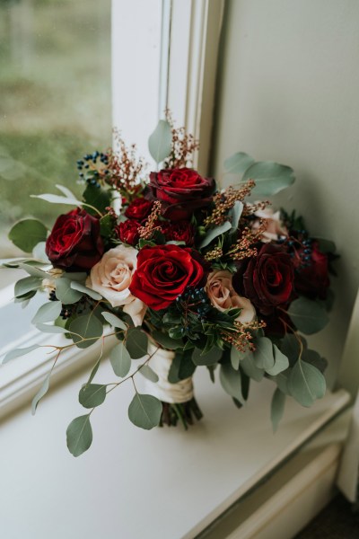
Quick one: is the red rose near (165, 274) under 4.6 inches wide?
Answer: Yes.
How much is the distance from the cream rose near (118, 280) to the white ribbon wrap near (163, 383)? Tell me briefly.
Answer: Roughly 7.3 inches.
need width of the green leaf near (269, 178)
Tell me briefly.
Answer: Roughly 1.7 inches.
